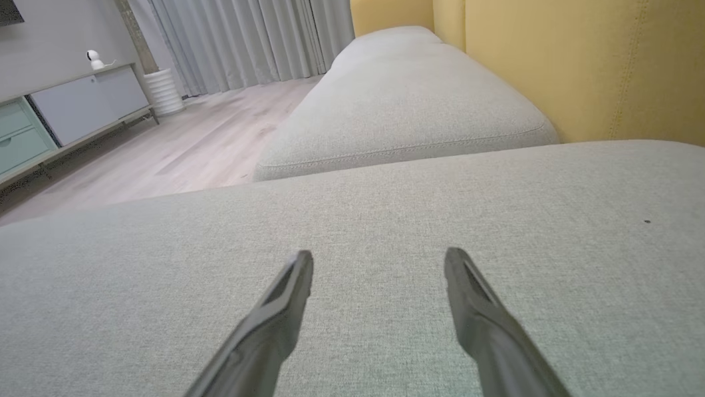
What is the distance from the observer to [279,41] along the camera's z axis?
3537 mm

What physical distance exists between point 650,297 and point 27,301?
0.47 m

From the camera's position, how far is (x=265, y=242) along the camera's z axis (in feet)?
0.92

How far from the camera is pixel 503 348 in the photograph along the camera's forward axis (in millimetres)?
65

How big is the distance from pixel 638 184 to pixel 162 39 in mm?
4329

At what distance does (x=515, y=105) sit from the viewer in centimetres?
59.5

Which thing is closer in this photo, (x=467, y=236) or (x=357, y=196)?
(x=467, y=236)

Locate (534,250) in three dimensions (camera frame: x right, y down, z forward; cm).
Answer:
(12.5, 3.5, 21.6)

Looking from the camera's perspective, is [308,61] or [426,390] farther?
[308,61]

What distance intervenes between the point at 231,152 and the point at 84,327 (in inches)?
67.89

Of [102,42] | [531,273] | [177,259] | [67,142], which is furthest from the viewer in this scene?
[102,42]

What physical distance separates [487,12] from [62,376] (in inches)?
49.01

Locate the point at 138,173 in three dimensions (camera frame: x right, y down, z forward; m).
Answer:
(-1.158, -0.131, 1.855)

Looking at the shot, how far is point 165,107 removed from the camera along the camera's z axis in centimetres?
312.7

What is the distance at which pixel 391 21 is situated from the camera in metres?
2.56

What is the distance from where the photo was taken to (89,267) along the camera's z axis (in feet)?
1.02

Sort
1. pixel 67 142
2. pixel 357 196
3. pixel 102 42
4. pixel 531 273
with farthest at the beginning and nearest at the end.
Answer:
pixel 102 42, pixel 67 142, pixel 357 196, pixel 531 273

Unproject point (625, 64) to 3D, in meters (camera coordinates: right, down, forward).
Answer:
(0.379, -0.187, 0.442)

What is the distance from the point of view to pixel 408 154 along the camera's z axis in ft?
1.84

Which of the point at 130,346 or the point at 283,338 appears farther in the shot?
the point at 130,346

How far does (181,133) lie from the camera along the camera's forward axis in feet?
8.07

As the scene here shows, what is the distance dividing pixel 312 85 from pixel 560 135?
2825mm

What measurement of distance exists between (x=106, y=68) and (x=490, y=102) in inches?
110.96
